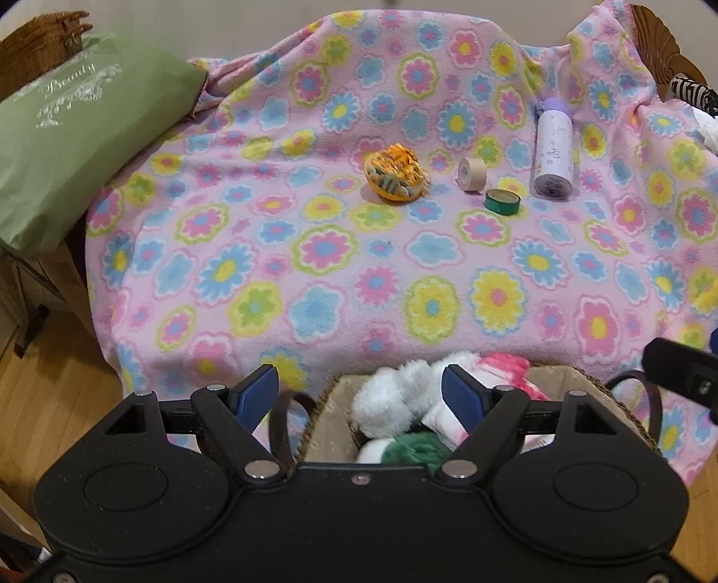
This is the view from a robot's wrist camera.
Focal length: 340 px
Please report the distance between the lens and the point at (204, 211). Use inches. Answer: 15.4
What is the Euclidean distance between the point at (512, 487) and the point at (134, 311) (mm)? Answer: 369
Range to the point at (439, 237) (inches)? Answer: 14.1
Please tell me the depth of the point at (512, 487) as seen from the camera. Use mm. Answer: 49
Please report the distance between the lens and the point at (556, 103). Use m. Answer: 0.437
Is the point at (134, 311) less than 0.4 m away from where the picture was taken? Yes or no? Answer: yes
